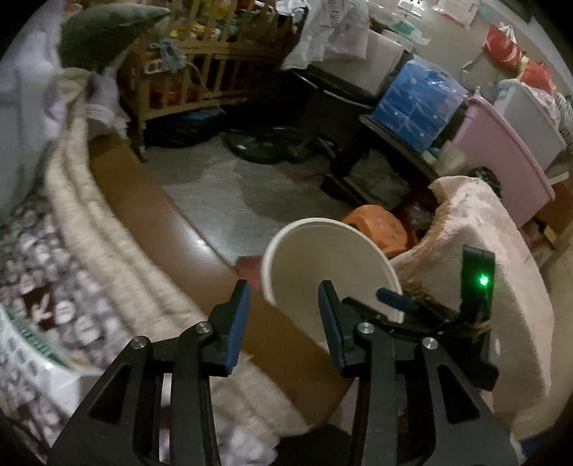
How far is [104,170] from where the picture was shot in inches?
8.40

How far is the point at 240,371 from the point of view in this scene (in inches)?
5.07

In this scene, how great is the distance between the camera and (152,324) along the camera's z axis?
122mm

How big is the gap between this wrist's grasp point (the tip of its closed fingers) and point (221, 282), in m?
0.083

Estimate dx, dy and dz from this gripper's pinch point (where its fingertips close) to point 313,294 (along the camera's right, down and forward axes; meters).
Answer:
(0.079, 0.120, 0.429)

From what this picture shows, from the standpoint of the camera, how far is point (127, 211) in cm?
19.6

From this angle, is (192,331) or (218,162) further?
(218,162)

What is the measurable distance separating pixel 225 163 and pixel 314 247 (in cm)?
74.1

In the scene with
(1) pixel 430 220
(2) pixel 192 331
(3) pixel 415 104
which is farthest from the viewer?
(1) pixel 430 220

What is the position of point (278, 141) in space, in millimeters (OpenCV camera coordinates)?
(-28, -534, 1190)

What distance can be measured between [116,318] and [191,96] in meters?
1.016

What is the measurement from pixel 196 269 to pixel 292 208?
0.792 m

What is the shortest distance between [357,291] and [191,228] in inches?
15.15

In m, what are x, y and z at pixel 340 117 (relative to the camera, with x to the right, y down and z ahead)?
(0.339, -0.698, 1.160)

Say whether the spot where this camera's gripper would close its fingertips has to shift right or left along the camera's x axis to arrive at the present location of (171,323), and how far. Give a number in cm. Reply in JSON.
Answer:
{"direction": "left", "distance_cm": 7.7}

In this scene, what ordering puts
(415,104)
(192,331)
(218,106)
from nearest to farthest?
(192,331)
(415,104)
(218,106)

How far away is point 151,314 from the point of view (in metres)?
0.126

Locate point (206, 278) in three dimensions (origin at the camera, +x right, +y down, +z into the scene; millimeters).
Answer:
(-70, 39, 188)

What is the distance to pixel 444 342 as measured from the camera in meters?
0.125

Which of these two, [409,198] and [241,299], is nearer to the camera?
[241,299]

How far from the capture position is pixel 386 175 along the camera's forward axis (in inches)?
34.86

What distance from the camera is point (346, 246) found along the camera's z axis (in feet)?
1.461

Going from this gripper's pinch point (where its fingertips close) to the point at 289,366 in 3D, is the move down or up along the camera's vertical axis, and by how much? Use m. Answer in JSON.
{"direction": "down", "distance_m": 0.076}

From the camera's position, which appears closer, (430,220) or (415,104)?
(415,104)

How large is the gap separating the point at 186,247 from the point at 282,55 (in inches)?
48.74

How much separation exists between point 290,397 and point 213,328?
4.79 inches

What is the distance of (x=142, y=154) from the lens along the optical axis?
0.807m
